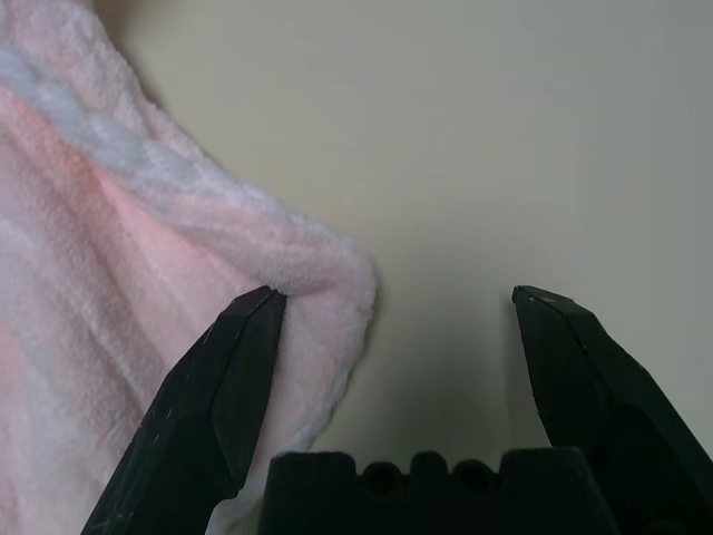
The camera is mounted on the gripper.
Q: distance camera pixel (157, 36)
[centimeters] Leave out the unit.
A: 12.5
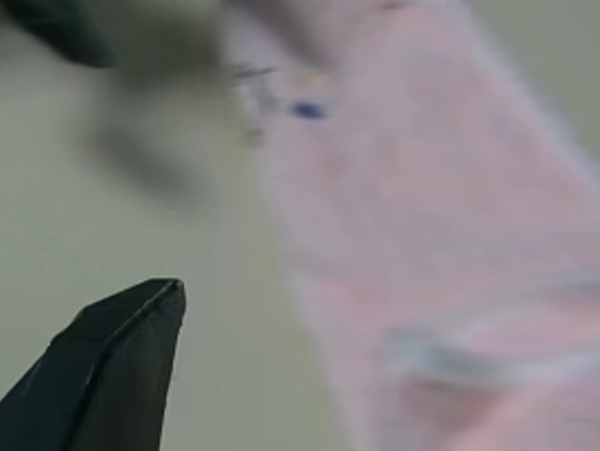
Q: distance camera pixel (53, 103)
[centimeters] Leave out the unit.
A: 35.4
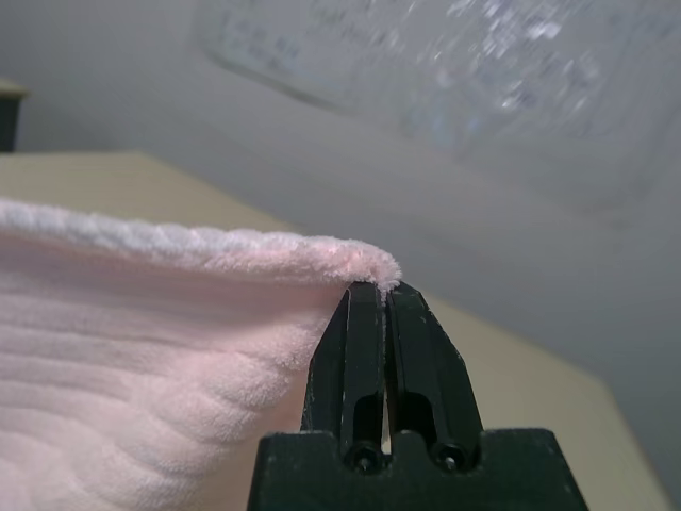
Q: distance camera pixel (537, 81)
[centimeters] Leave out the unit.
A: 108.5
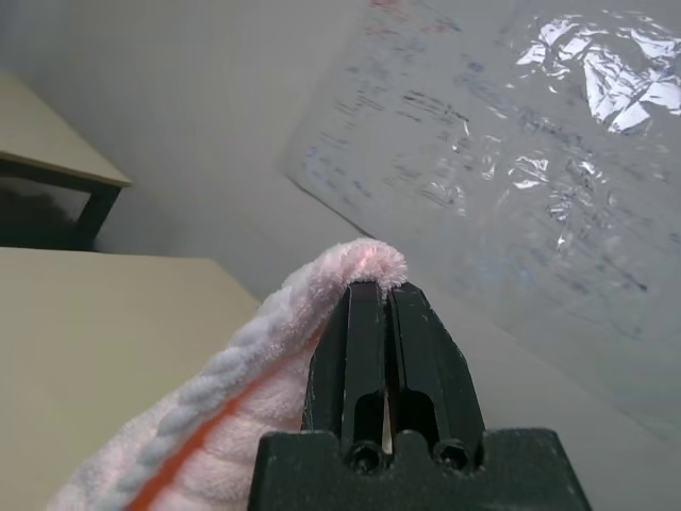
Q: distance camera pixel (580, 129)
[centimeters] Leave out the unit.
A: 112.1
